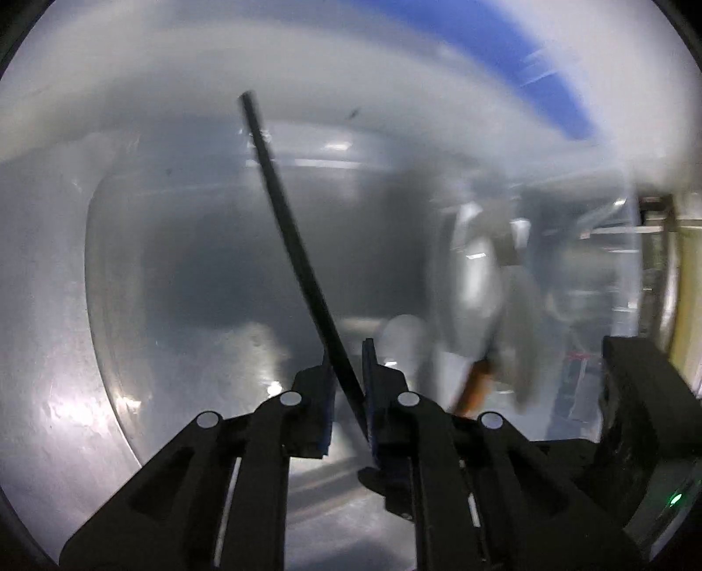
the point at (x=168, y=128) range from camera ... 4.4 inches.
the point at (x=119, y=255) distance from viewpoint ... 4.1 inches.
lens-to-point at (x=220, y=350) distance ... 5.4 inches.
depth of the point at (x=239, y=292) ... 5.6 inches.
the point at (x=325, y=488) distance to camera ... 6.4 inches.
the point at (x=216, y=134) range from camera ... 5.1 inches.
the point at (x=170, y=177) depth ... 4.6 inches.
